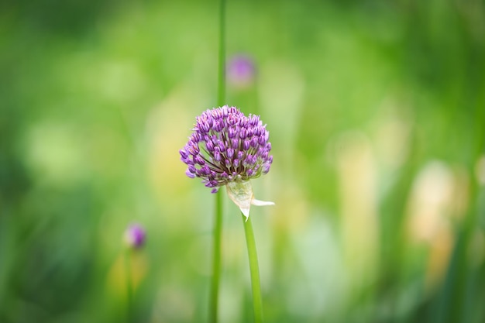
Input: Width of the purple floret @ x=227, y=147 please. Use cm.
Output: ~5.8 centimeters.
